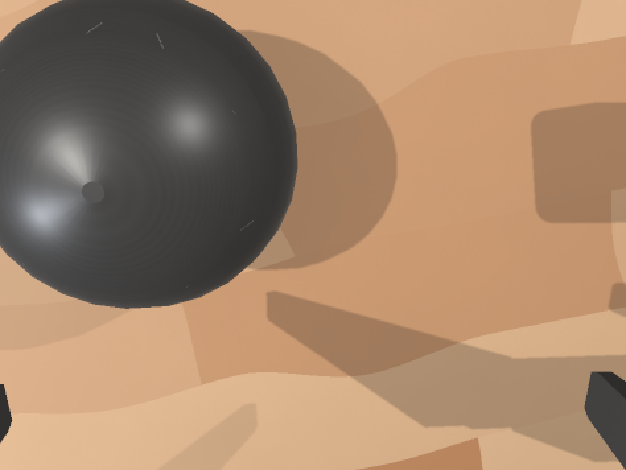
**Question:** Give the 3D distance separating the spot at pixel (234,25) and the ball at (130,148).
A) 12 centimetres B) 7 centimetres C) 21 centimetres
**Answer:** B) 7 centimetres

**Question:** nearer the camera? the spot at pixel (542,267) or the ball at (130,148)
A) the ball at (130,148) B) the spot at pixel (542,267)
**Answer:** A) the ball at (130,148)

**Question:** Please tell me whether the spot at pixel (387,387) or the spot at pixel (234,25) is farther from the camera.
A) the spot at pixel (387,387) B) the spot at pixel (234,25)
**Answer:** A) the spot at pixel (387,387)

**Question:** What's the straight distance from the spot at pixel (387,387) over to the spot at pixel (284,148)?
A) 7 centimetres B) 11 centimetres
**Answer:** B) 11 centimetres

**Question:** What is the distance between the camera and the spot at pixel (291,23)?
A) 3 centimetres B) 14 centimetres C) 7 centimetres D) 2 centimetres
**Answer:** B) 14 centimetres

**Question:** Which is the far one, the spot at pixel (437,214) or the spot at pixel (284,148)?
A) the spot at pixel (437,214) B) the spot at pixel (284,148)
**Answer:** A) the spot at pixel (437,214)

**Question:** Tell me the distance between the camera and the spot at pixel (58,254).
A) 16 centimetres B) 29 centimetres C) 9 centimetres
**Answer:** C) 9 centimetres

